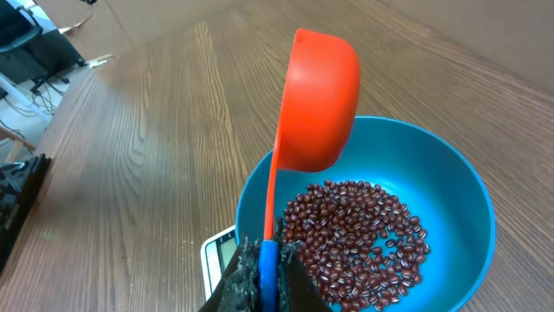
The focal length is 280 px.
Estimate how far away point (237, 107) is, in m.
0.484
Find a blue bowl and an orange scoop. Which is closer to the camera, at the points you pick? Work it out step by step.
Blue bowl: pixel (450, 181), depth ~ 20.4 cm
Orange scoop: pixel (322, 99), depth ~ 10.4 cm
Depths: 10.4 < 20.4
Closer: orange scoop
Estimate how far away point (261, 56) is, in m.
0.578
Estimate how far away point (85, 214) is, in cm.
41.7
